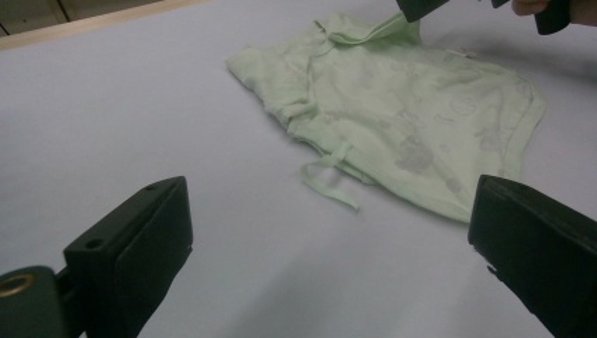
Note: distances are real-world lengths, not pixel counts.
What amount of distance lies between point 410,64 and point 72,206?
0.282 m

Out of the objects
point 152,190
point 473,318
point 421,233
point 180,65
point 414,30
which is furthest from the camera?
point 414,30

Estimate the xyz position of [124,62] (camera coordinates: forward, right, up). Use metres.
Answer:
(0.282, -0.162, 0.099)

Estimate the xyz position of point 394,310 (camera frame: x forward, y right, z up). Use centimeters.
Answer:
(13.7, 4.3, -6.4)

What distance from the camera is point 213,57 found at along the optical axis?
29.5 centimetres

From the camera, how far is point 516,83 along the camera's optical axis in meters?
0.271

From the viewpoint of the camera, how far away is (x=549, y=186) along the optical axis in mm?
193

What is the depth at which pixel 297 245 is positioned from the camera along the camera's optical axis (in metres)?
0.158

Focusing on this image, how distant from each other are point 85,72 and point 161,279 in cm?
27.4

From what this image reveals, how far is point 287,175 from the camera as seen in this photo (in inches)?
7.54

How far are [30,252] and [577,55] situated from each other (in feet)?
1.619

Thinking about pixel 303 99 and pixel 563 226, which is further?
pixel 303 99

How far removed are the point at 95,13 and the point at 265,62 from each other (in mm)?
1368

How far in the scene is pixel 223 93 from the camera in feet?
0.824

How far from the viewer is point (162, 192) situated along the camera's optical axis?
7.8 cm

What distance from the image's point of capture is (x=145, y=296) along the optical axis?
6.6 centimetres

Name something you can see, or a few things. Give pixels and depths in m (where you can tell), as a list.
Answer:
- garment (393, 111): 0.230 m
- loose tie string (325, 189)

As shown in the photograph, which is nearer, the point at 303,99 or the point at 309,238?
the point at 309,238
